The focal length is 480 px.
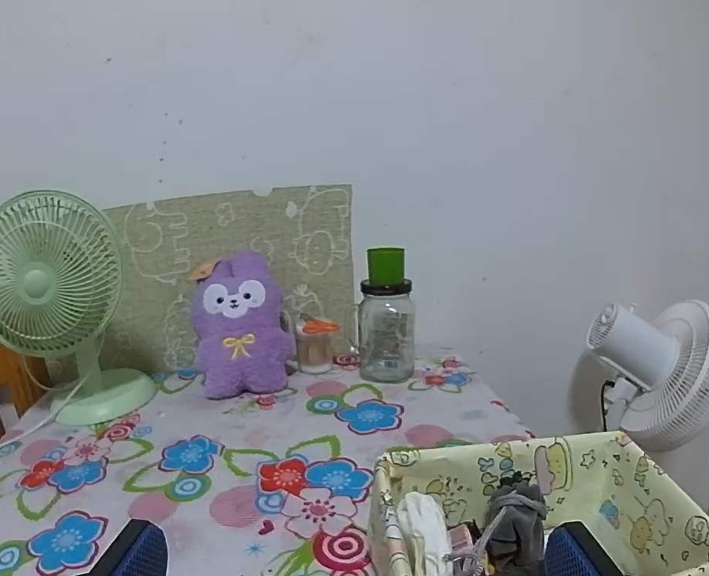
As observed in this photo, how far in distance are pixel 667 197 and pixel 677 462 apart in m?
0.670

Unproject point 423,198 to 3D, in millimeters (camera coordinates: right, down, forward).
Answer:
(111, -150, 773)

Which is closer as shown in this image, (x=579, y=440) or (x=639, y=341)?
(x=579, y=440)

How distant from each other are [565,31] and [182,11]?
2.169 feet

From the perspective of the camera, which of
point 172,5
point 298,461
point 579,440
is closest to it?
point 579,440

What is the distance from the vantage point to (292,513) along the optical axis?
382mm

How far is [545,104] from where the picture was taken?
2.515ft

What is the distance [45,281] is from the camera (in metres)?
0.483

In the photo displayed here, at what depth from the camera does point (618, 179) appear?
81.1 cm

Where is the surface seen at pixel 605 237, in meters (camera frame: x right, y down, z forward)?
(0.478, -0.117, 0.829)

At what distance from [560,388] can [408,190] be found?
0.492m

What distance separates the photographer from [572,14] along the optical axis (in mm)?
734

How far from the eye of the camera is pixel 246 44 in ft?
2.247

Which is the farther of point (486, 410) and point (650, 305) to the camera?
point (650, 305)

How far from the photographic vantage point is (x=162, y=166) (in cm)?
70.3

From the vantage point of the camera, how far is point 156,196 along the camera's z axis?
2.329 ft

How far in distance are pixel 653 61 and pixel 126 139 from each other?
3.286 feet

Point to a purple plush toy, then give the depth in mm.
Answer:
(239, 326), 646 mm

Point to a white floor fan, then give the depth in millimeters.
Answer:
(666, 372), 678 millimeters

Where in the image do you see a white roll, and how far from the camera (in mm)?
(428, 549), 210 mm

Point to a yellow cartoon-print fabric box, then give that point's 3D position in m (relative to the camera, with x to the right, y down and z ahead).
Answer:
[653,519], at (0.203, 0.143, 0.244)
